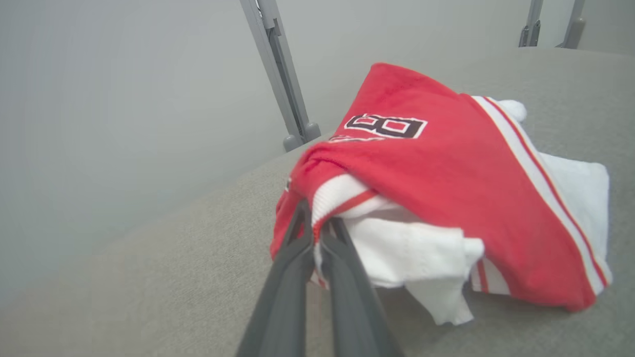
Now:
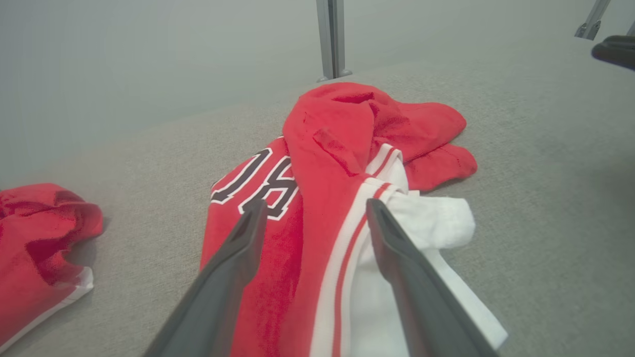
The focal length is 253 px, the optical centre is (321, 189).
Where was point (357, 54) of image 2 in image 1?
[318, 109]
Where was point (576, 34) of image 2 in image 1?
[521, 40]
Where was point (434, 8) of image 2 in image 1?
[382, 51]
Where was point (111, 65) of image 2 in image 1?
[52, 180]
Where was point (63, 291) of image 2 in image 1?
out of view
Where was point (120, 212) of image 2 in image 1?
out of view
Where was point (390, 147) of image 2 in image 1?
moved
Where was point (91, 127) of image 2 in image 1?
[41, 248]
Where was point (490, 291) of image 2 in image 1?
out of view
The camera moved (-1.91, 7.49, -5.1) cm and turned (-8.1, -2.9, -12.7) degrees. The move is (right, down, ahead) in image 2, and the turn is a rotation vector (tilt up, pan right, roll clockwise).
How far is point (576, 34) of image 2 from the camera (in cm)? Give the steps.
In image 1: (521, 40)
Lens distortion: too large to triangulate
Estimated depth ≈ 85.1 cm
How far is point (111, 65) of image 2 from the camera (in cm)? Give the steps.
In image 1: (52, 180)
Lens distortion: too large to triangulate
Estimated depth ≈ 53.2 cm
